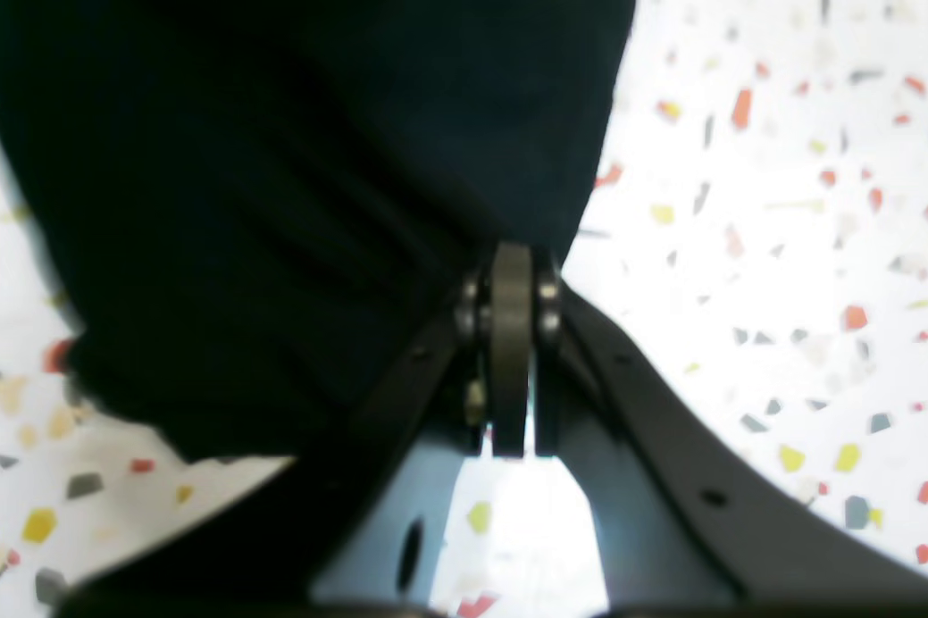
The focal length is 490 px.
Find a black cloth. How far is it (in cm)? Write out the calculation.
Location: (305, 179)
Opposite edges: (43, 228), (576, 228)
Apparent size = 576 - 43 = 533 px
True size: about 19.3 cm
Distance from the camera = focal length * true size / apparent size = 490 * 19.3 / 533 = 17.7 cm
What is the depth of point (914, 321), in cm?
21.4
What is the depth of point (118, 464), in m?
0.172
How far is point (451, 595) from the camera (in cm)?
18.3
